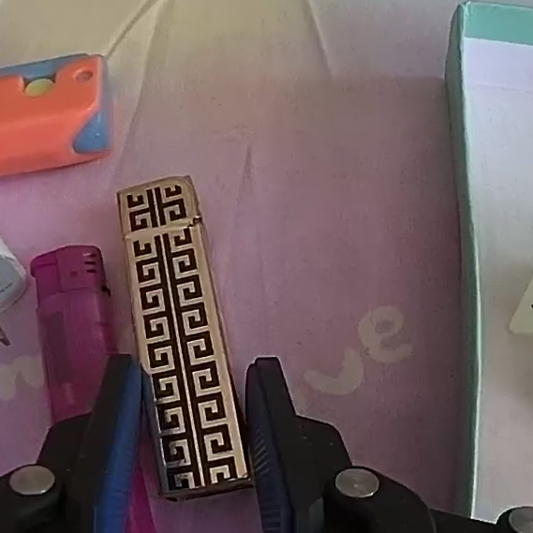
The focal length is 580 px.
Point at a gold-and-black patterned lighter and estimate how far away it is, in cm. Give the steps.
Pixel: (181, 347)
Edge pixels: (135, 344), (222, 331)
Apparent span = √((222 - 135)² + (344 - 331)²) = 88 px
True span ≈ 2.0 cm
Depth = focal length × true span / apparent span = 580 × 2.0 / 88 = 13.2 cm
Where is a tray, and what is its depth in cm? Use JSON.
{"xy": [467, 160], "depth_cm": 12.0}
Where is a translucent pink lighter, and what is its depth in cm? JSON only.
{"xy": [72, 320], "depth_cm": 13.8}
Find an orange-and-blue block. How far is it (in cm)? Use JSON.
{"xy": [8, 122], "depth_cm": 16.5}
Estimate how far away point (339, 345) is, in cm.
13.4
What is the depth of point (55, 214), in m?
0.167
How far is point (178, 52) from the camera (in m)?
0.196
